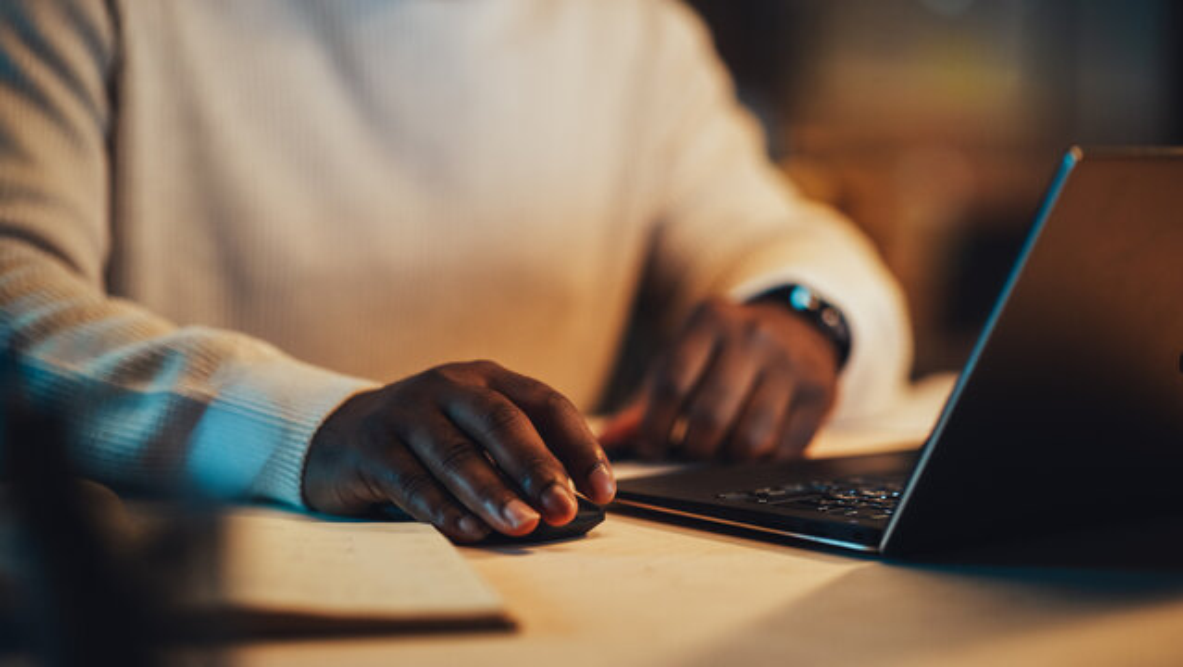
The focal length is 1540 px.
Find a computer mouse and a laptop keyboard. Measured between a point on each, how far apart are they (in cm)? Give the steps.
Computer mouse: pixel (530, 538), depth ≈ 64.6 cm
Laptop keyboard: pixel (832, 497), depth ≈ 69.2 cm
Offset across the image ≈ 13.4 cm
Depth offset = 69.2 - 64.6 = 4.6 cm
Straight-line distance = √(offset across the image² + depth offset²) = √(13.4² + 4.6²) = 14.2 cm
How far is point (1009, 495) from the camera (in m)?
0.612
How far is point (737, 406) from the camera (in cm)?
86.7
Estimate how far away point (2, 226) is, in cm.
86.3
